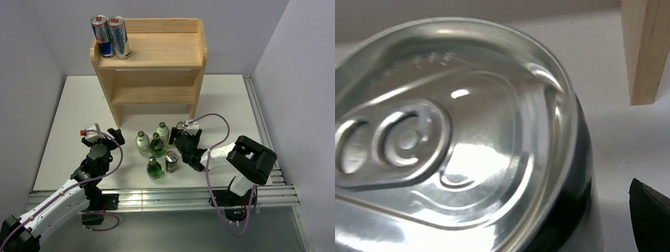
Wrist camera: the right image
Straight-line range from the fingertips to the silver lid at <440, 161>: 3.9 inches.
